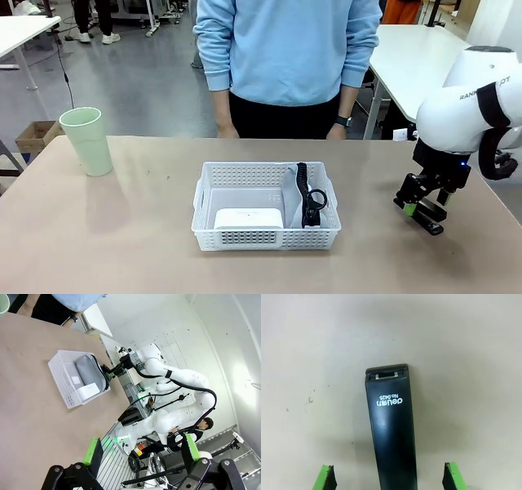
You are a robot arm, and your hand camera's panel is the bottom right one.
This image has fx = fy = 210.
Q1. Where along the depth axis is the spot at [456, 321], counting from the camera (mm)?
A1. The distance between the lens and the spot at [456, 321] is 147 millimetres.

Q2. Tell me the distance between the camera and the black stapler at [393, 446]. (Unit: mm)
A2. The black stapler at [393, 446] has a depth from the camera of 134 millimetres.

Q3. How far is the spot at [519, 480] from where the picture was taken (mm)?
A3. The photo places the spot at [519, 480] at a depth of 204 millimetres.

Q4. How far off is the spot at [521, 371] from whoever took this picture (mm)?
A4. The spot at [521, 371] has a depth from the camera of 160 millimetres.

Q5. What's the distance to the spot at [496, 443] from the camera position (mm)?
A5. The distance between the camera and the spot at [496, 443] comes out to 184 millimetres.

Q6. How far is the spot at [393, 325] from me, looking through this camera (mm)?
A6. Measured from the camera, the spot at [393, 325] is 148 millimetres away.

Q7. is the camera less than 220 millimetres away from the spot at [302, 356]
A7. Yes

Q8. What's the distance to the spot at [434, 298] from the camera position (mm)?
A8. The photo places the spot at [434, 298] at a depth of 141 millimetres.

